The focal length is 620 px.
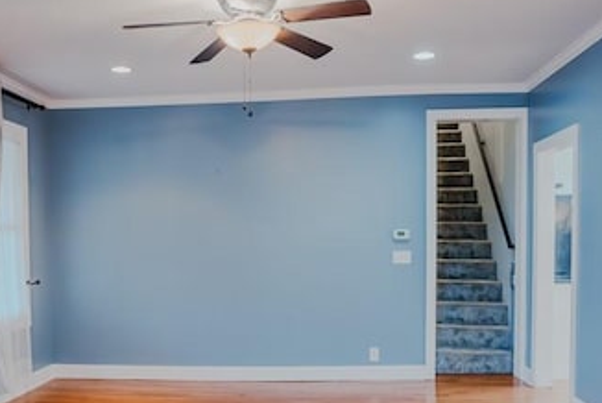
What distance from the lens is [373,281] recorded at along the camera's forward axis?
5914 mm

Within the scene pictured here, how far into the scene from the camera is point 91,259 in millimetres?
6044

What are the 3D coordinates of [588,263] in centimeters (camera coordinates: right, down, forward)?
(208, 47, 465)

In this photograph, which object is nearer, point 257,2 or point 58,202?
point 257,2

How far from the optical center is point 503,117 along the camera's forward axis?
6.05 meters

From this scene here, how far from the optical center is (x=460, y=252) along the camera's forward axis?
7258mm

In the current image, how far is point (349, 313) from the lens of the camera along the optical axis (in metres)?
5.91

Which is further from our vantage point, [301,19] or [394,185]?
[394,185]

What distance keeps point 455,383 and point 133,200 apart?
11.6 feet

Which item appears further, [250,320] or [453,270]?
[453,270]

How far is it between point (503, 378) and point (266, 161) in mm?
3095

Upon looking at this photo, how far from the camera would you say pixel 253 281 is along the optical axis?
5.97 metres

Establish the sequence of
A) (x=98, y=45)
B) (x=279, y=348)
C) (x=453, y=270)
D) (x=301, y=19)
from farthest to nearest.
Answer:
(x=453, y=270), (x=279, y=348), (x=98, y=45), (x=301, y=19)

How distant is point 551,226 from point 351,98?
2.15 metres

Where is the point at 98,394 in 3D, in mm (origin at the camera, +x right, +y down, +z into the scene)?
(-1826, 1740, 5329)

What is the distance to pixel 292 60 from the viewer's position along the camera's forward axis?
4.97 meters

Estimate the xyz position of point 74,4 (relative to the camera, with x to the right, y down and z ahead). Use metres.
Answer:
(-1.32, -1.13, 3.67)

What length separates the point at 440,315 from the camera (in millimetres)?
6618

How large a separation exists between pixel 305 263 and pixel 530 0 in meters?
3.00

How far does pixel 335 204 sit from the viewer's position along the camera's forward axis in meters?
5.98

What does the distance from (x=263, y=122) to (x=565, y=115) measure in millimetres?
2614

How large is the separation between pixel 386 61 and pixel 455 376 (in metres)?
3.07

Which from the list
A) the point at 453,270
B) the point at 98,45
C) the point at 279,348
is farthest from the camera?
the point at 453,270
